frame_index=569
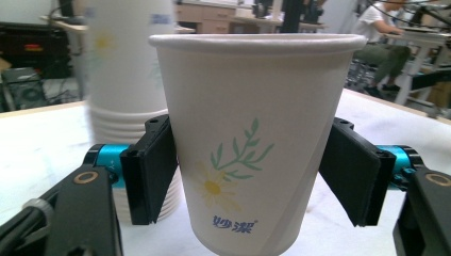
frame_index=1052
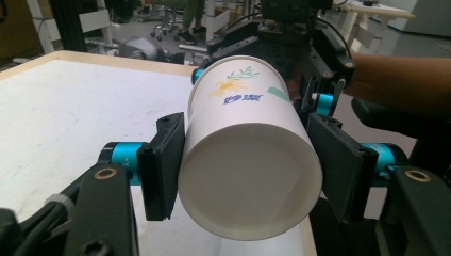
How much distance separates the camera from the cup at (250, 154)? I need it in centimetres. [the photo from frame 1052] 7.6
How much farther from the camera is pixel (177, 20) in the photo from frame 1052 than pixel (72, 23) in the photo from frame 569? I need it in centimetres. 201.3
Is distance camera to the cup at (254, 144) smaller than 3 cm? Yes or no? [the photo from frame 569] no
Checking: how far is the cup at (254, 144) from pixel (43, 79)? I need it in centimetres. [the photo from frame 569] 289.2
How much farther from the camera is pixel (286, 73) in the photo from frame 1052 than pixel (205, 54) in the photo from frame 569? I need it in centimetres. 17.3
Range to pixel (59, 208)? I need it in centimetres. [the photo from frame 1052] 6.0
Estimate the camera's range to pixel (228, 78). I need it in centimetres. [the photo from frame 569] 6.1
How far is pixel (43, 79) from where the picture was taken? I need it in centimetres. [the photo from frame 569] 226.6
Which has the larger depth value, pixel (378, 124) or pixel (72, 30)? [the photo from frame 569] pixel (72, 30)
